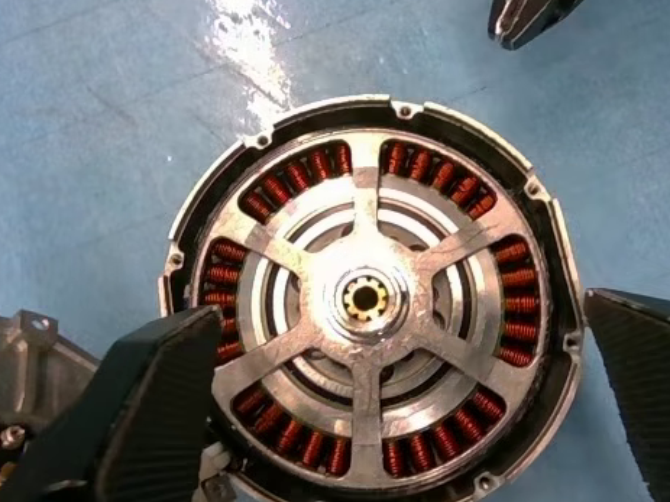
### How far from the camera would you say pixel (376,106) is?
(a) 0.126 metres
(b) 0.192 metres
(a) 0.126 metres

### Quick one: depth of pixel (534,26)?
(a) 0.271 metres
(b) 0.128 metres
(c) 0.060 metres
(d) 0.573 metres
(b) 0.128 metres

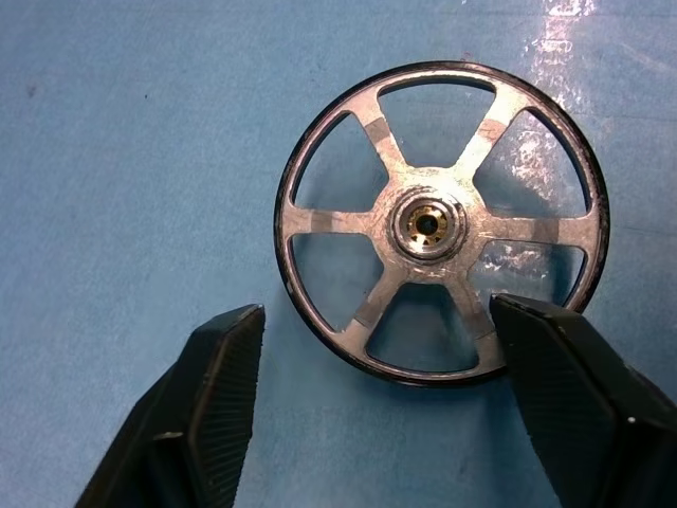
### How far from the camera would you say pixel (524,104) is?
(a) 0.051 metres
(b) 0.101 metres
(b) 0.101 metres

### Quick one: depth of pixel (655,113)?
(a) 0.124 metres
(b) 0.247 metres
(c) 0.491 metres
(a) 0.124 metres

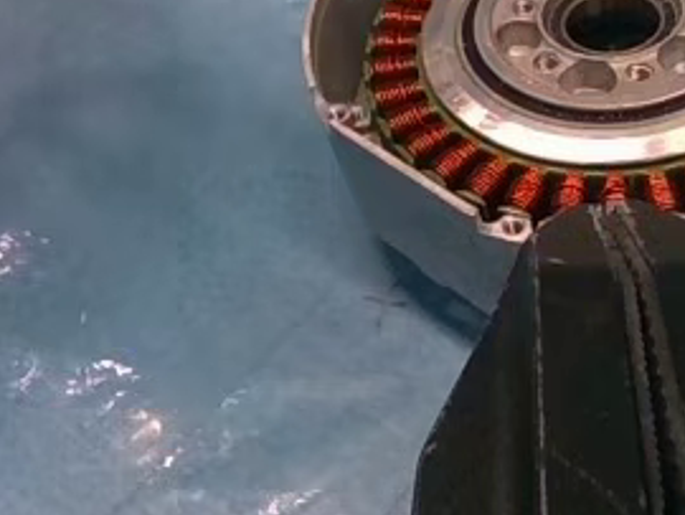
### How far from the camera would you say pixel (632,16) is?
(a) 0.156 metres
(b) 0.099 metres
(a) 0.156 metres

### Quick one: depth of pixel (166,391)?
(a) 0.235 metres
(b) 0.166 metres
(b) 0.166 metres

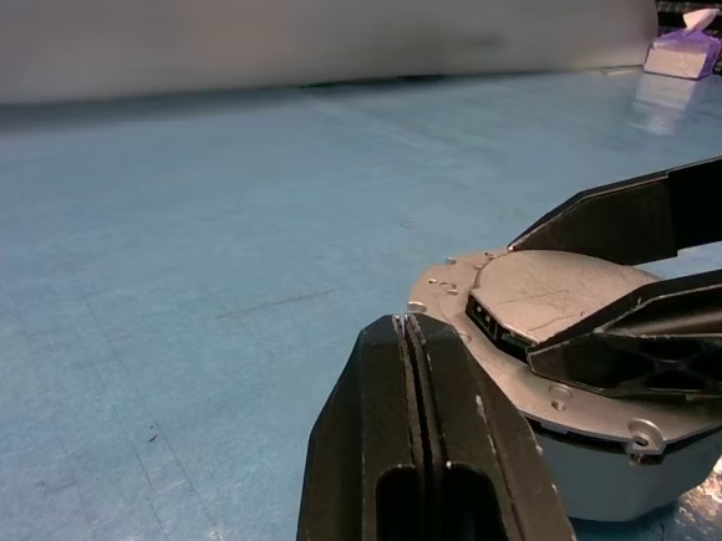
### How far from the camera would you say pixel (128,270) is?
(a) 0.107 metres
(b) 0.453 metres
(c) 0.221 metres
(c) 0.221 metres

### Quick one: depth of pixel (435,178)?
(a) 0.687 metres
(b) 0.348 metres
(b) 0.348 metres

